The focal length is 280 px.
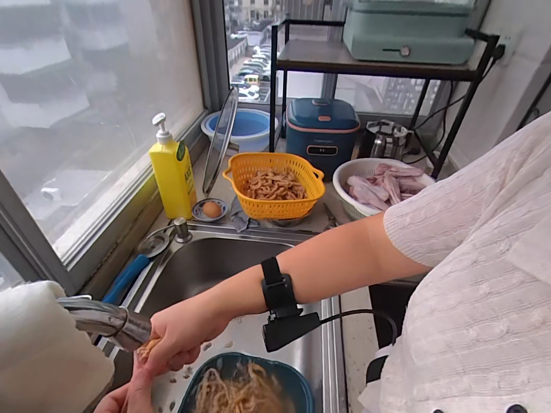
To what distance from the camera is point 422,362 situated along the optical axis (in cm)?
22.3

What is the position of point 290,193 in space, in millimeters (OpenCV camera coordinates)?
(40, -35, 739)

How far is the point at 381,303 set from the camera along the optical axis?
0.364 meters

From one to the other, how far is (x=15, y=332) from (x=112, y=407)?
158 millimetres

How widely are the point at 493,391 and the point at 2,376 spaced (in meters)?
0.314

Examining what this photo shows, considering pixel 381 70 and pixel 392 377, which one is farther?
pixel 381 70

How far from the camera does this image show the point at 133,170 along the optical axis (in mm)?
835

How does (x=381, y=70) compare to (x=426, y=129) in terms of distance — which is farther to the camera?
(x=426, y=129)

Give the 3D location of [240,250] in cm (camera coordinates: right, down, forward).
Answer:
(-9.6, 11.9, 76.1)

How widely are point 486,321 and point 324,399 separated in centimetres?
36.5

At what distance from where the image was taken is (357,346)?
1.711 ft

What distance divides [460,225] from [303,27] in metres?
0.926

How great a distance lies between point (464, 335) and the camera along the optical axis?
7.85 inches

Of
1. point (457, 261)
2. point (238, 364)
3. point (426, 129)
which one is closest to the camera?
point (457, 261)

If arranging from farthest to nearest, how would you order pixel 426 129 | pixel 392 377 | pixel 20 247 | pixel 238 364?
1. pixel 426 129
2. pixel 238 364
3. pixel 20 247
4. pixel 392 377

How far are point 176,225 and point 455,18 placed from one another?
854mm

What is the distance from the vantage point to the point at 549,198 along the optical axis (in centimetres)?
18.4

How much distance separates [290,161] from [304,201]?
0.698ft

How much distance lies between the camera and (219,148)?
3.362 ft

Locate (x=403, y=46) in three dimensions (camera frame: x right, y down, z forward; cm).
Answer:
(32.3, -40.3, 70.3)

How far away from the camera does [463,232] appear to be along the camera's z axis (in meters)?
0.252

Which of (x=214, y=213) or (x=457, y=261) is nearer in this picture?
(x=457, y=261)

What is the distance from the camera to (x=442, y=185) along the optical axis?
279mm
